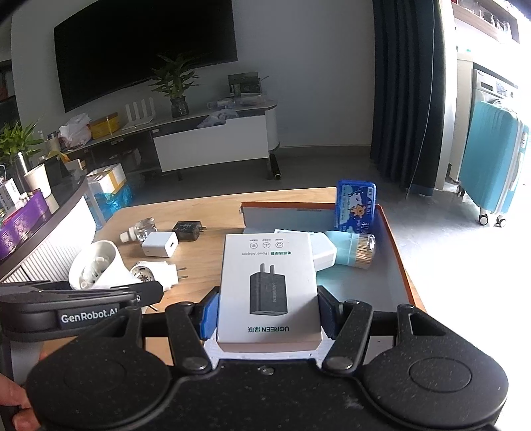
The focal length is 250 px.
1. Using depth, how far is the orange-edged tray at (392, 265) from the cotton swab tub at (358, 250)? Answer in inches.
About 1.8 in.
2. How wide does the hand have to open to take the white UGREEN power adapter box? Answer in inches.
About 1.9 in.
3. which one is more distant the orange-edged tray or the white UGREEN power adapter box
The orange-edged tray.
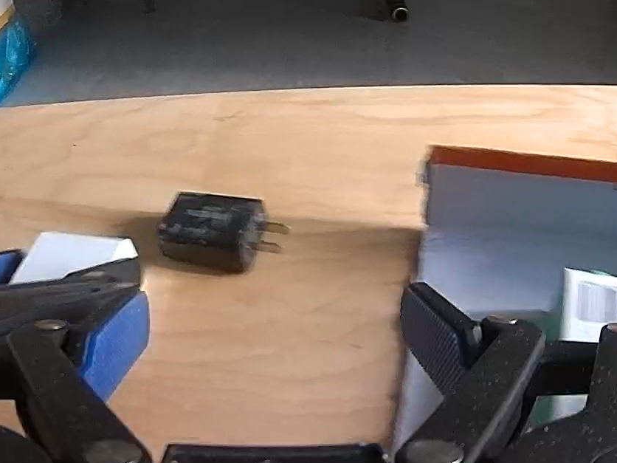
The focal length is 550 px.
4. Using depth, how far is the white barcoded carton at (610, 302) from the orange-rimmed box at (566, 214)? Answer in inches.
About 2.3 in.
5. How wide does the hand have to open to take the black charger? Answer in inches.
About 1.4 in.
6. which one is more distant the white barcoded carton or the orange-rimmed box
The orange-rimmed box.
